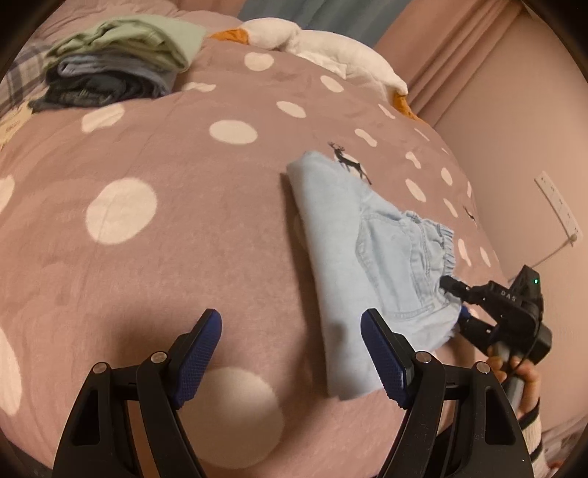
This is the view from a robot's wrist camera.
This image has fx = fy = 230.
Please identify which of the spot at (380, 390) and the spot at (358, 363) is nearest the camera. The spot at (358, 363) is the nearer one.
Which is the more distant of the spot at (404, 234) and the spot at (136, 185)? I'd go with the spot at (404, 234).
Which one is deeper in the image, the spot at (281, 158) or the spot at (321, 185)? the spot at (281, 158)
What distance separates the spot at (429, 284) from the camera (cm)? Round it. 21 centimetres from the camera.
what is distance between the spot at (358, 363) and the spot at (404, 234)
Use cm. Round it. Roughly 15 centimetres in a straight line.
